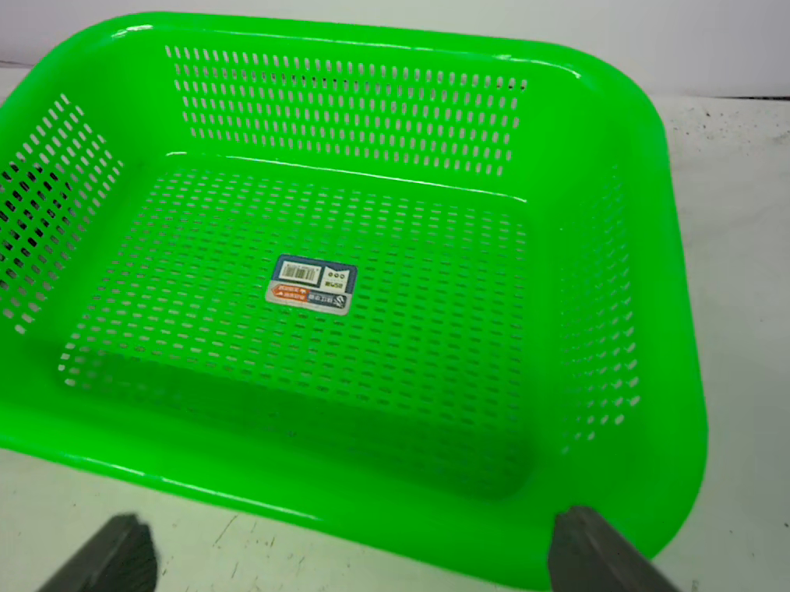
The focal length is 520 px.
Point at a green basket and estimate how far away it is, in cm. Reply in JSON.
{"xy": [451, 381], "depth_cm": 30.3}
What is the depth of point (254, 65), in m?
0.362
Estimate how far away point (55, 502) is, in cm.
29.8
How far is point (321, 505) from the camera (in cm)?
19.2
